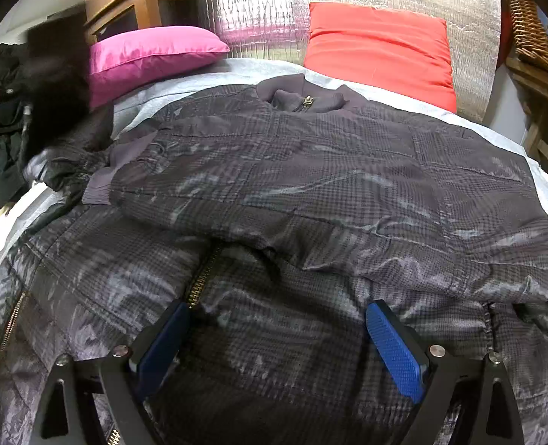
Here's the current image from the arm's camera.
which is deeper pixel (283,383) or pixel (241,258)
pixel (241,258)
So how far away from us is pixel (124,241) in this picture? A rough figure will do.
124 millimeters
Give the depth of pixel (168,184) relative to the camera. A rough figure will do.
140 millimeters
Tell me how far into the scene pixel (211,142) sits, measured from the camera. A rough figure will do.
175 millimeters
Estimate the distance from the camera to pixel (330,46). A rough figure will do.
433 millimeters
For this image, determine the depth of pixel (313,301). A rough figure will do.
107 millimeters
Report the point-to-point distance between pixel (211,142) and pixel (330,46). A rough figure will do.
483 millimeters
